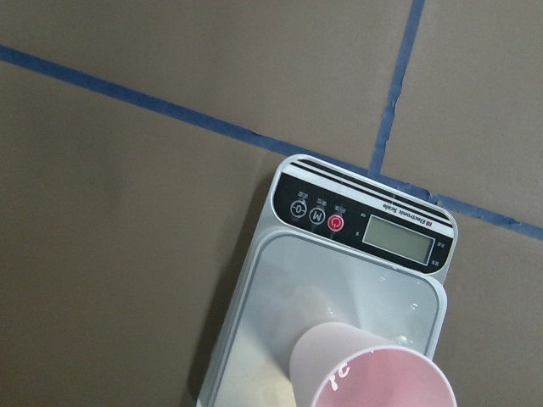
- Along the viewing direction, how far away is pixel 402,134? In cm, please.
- about 31.6 centimeters
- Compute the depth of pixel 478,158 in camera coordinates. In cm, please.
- about 32.6 centimeters
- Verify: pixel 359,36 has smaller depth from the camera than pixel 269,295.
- no
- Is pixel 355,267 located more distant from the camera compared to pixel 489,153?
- no
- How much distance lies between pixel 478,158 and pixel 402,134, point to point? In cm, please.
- about 7.0 centimeters
